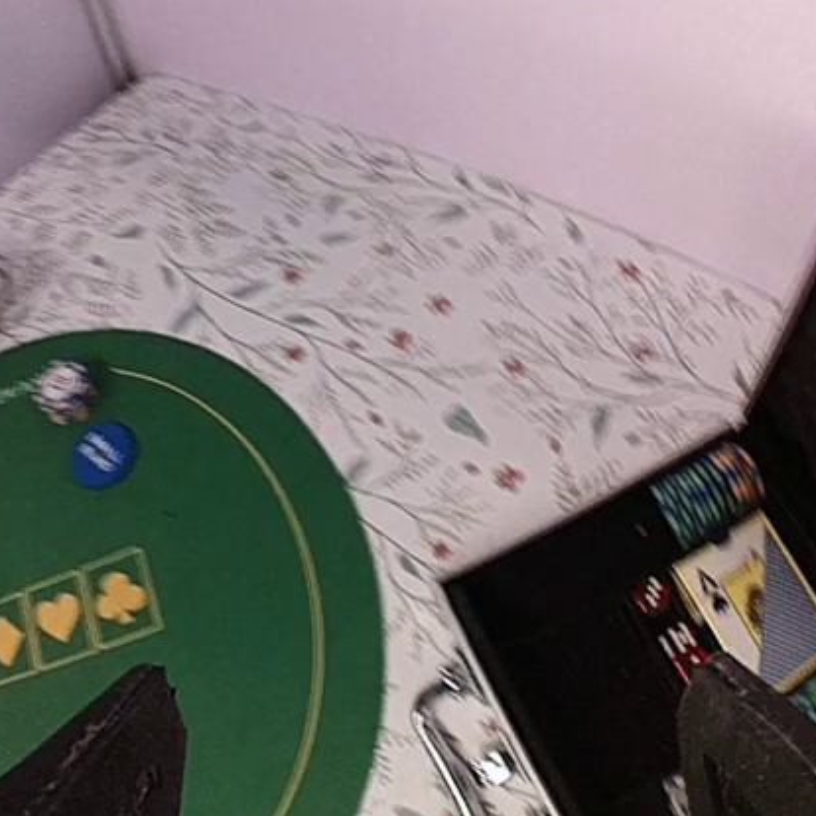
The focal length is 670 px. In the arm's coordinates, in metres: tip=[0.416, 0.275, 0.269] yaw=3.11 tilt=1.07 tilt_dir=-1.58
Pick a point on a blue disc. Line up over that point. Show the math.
Blue disc: pixel (107, 452)
Where the gripper would land: (456, 758)
Offset right in the image ≈ -0.227 m
Offset up in the image ≈ 0.184 m
Image right, in the arm's axes = (cos(yaw), sin(yaw)) = (cos(3.11), sin(3.11)) = (-1.000, 0.032)
Image up, in the arm's axes = (-sin(yaw), cos(yaw)) = (-0.032, -1.000)
Move = offset right * image right + offset up * image up = -0.227 * (-1.000, 0.032) + 0.184 * (-0.032, -1.000) = (0.221, -0.191) m
Goal = tip + move = (0.416, 0.275) + (0.221, -0.191) = (0.637, 0.084) m
Length of the move = sqrt(0.221^2 + (-0.191)^2) = 0.292 m
Lined up already (within 0.02 m)? 0.292 >= 0.02, so no
